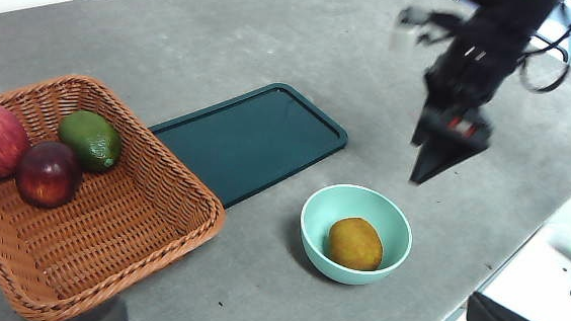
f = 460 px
To approach the dark purple fruit at (48,170) from its side facing toward the gripper, should you come in from the right or left, in the camera's view?
[A] left
[B] right
Answer: [B]
If I nudge the green fruit at (92,138) horizontally to decrease its separation from the gripper, does it move right or left?
[A] right
[B] left
Answer: [A]
To grab the dark purple fruit at (48,170), should the operator jog the gripper to the left or right, as seen in the camera image?
[A] left
[B] right
Answer: [A]
